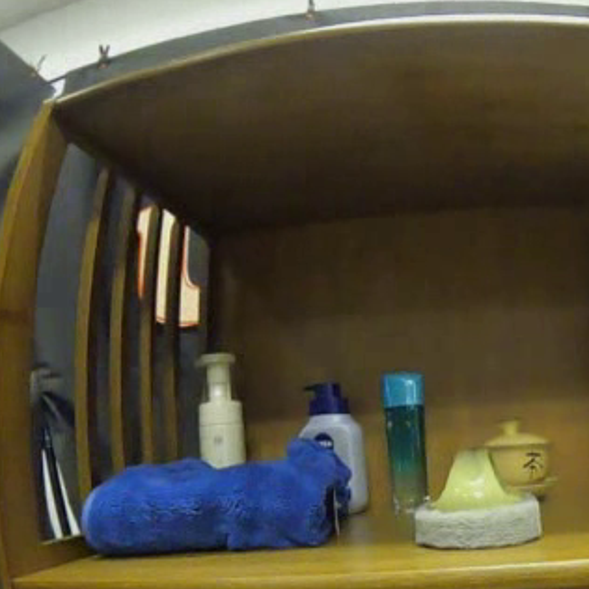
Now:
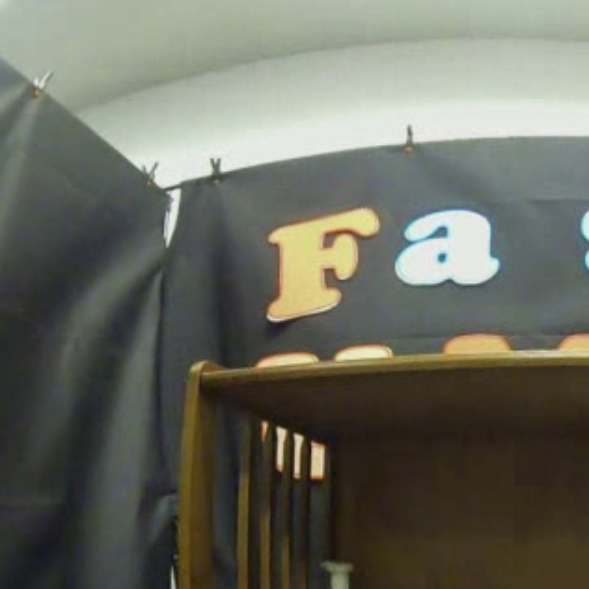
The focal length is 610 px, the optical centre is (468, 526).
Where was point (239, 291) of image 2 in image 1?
hidden
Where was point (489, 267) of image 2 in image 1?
hidden
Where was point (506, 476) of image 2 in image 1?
[417, 251]
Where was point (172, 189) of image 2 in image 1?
[56, 80]
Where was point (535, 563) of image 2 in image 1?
[461, 349]
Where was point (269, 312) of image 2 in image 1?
hidden
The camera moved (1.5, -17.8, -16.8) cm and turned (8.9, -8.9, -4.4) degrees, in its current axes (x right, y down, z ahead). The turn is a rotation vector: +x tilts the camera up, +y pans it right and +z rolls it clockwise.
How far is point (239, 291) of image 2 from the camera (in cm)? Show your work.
In image 1: hidden, so can't triangulate
Depth by eye ≈ 145.7 cm
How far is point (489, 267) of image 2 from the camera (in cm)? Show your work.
In image 1: hidden, so can't triangulate
Depth by eye ≈ 135.5 cm
